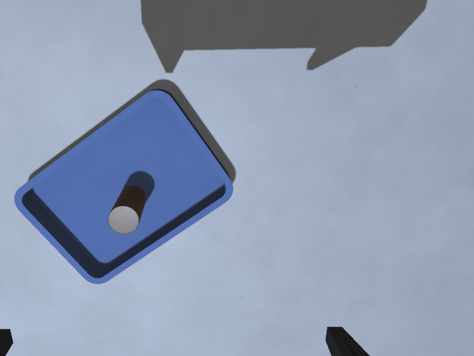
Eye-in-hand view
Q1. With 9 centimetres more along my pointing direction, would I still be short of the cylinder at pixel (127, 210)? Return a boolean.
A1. True

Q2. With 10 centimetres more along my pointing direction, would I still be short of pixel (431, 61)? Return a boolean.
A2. True

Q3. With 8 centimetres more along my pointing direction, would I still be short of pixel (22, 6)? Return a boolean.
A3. True

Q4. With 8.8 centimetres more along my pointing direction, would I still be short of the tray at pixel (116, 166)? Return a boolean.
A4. True

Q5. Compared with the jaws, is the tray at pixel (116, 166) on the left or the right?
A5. Left.

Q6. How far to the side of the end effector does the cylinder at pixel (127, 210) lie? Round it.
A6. Left by 5 centimetres.

